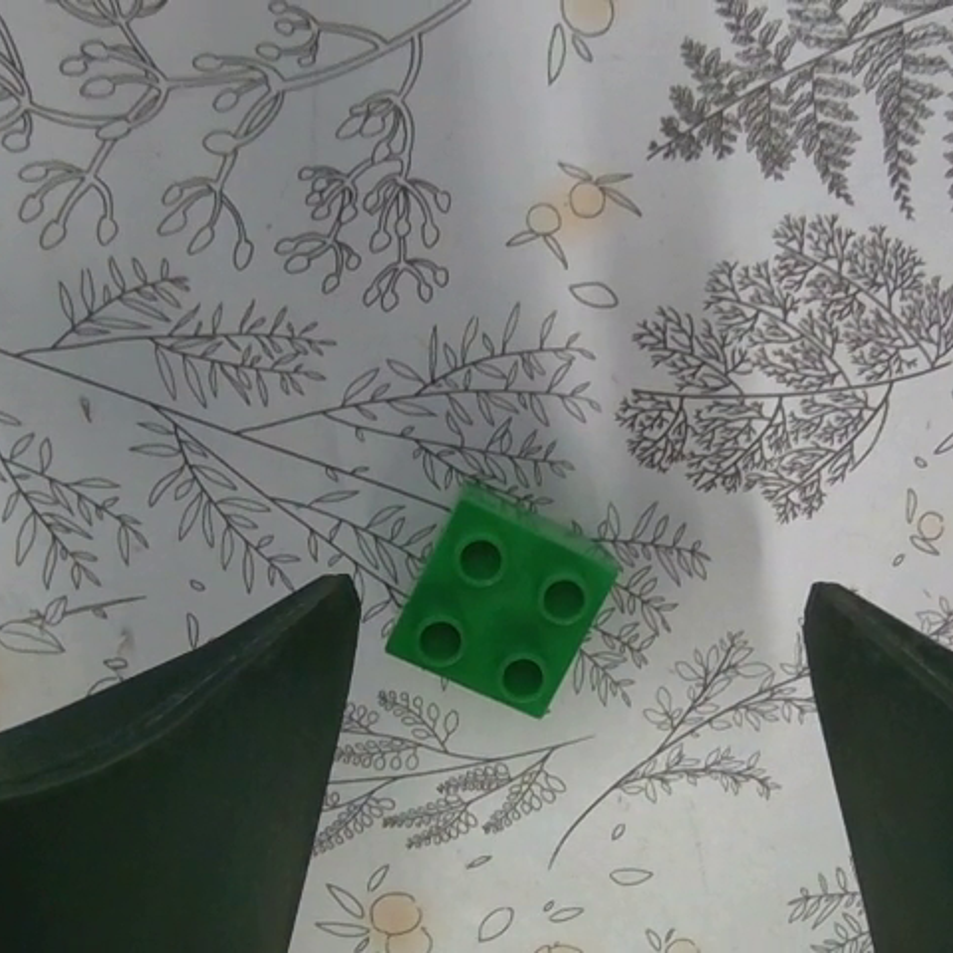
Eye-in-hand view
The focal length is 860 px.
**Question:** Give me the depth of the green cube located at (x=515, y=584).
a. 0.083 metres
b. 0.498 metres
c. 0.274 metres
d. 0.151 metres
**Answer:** d

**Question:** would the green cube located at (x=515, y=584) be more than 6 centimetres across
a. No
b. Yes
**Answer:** a

